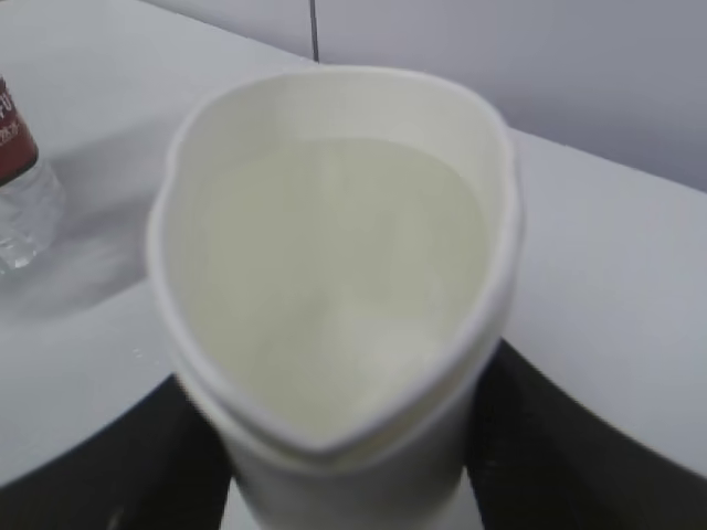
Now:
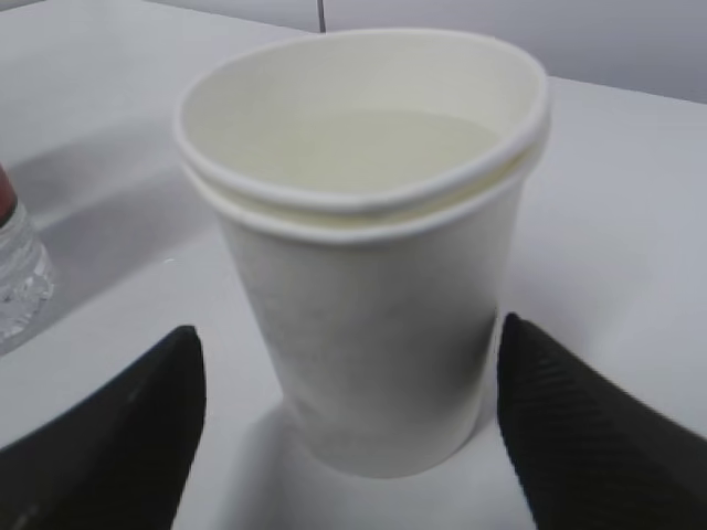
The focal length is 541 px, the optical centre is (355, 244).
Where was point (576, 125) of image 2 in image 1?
[556, 197]
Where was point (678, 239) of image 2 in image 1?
[638, 357]
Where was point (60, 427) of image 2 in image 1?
on the gripper
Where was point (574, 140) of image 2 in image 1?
[553, 218]
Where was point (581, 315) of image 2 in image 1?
hidden
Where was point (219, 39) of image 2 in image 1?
[211, 51]
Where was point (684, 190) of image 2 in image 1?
[652, 294]
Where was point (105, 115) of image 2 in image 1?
[88, 144]
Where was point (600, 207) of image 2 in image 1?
[567, 308]
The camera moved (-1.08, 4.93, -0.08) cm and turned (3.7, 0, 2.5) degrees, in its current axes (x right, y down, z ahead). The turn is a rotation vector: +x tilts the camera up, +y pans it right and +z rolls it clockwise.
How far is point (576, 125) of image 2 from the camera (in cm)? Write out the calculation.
Same point in image 1: (556, 197)
Lens distortion: small
Corrected for the turn = (556, 197) rotated by (-3.7, 0, -2.5) degrees = (554, 223)
Parallax in y = 223 - 125 = 98 px
Pixels from centre = 223 - 244 = -21 px
Depth = (focal length * move down - pixels from centre * move ahead) / parallax = (541 * 4.93 - (-21) * (-0.08)) / 98 = (2667.13 - 1.68) / 98 = 2665.45 / 98 = 27.2 cm
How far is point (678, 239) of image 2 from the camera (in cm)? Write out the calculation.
Same point in image 1: (638, 357)
Lens distortion: small
Corrected for the turn = (638, 357) rotated by (-3.7, 0, -2.5) degrees = (648, 381)
Parallax in y = 381 - 239 = 142 px
Pixels from centre = 381 - 244 = 137 px
Depth = (focal length * move down - pixels from centre * move ahead) / parallax = (541 * 4.93 - 137 * (-0.08)) / 142 = (2667.13 - (-10.96)) / 142 = 2678.09 / 142 = 18.9 cm
